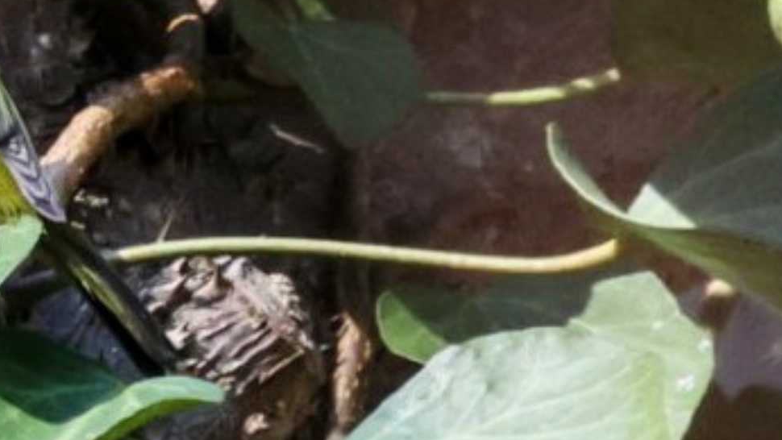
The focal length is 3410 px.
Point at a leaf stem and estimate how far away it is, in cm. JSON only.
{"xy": [363, 255], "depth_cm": 45.1}
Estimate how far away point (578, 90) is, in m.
0.489
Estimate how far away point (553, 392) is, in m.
0.423
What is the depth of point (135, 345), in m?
0.455
